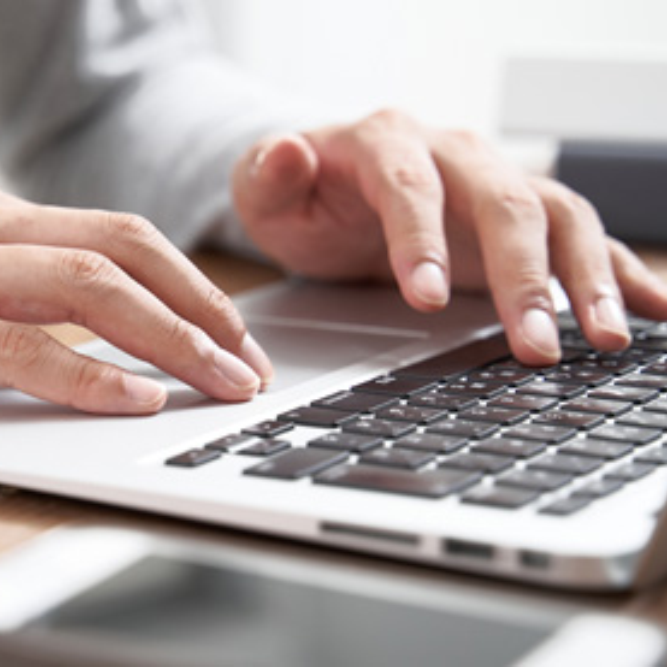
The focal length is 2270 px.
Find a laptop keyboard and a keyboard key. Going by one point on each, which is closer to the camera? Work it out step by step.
Laptop keyboard: at (499, 420), depth: about 63.4 cm
Keyboard key: at (400, 480), depth: about 57.4 cm
Comparison: 57.4 < 63.4
Closer to the camera: keyboard key
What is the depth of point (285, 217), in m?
0.919
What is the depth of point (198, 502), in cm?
57.4
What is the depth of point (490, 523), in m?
0.549
